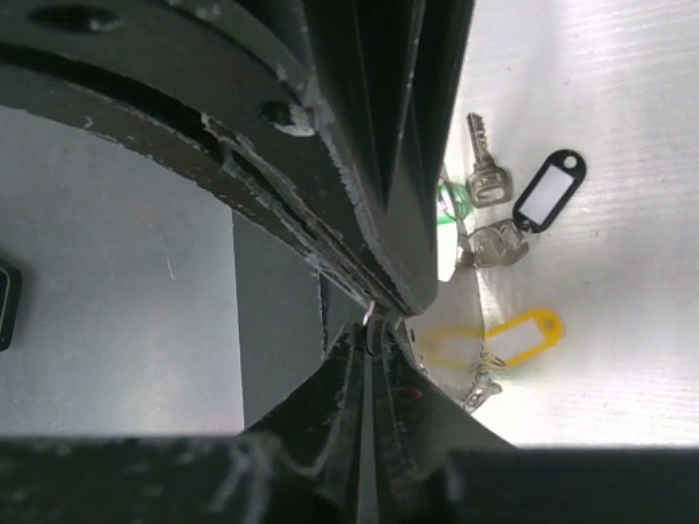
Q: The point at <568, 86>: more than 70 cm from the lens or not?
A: No.
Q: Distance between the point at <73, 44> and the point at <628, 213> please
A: Approximately 27.9 cm.
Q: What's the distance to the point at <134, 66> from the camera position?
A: Approximately 7.2 cm.
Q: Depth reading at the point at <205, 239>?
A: Approximately 41.5 cm.
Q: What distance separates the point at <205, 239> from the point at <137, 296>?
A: Approximately 8.1 cm.
